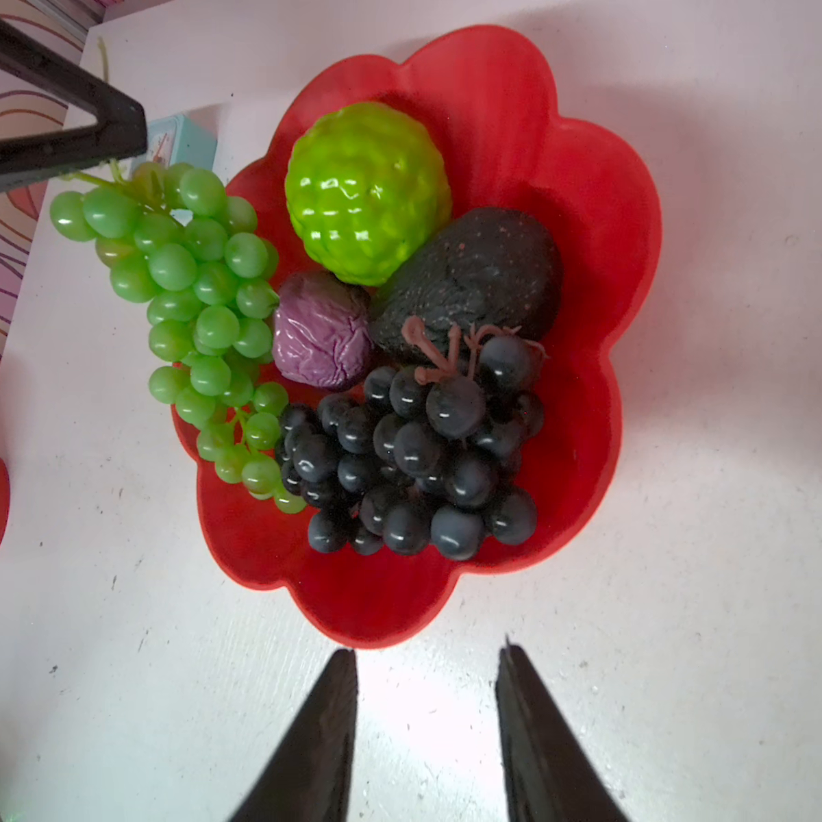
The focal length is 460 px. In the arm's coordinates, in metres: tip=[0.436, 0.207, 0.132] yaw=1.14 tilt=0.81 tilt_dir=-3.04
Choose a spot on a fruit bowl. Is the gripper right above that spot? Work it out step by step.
Fruit bowl: pixel (599, 183)
Going straight down, the gripper lands at: (565, 592)
Offset right in the image: about 0.030 m
Offset up in the image: about 0.144 m
Image right, in the arm's axes = (cos(yaw), sin(yaw)) = (cos(1.14), sin(1.14)) = (0.418, 0.909)
Image up, in the arm's axes = (-sin(yaw), cos(yaw)) = (-0.909, 0.418)
Move = offset right * image right + offset up * image up = 0.030 * (0.418, 0.909) + 0.144 * (-0.909, 0.418) = (-0.118, 0.087) m
Goal = tip + move = (0.436, 0.207) + (-0.118, 0.087) = (0.318, 0.294) m
Distance to move = sqrt((-0.118)^2 + 0.087^2) = 0.147 m
Lined up (within 0.02 m)? 0.147 >= 0.02, so no
